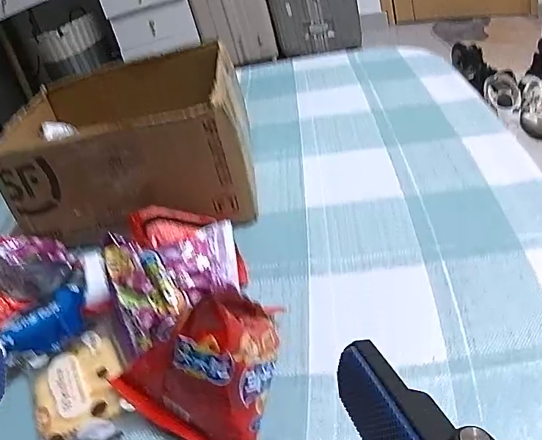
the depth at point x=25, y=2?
Point x=25, y=2 sits about 172.6 cm away.
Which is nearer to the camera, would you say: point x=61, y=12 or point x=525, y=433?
Point x=525, y=433 is closest.
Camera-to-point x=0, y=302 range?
It's roughly 31.6 cm from the lens.
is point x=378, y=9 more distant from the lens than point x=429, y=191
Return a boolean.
True
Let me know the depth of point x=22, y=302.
It's roughly 32.7 cm from the lens.
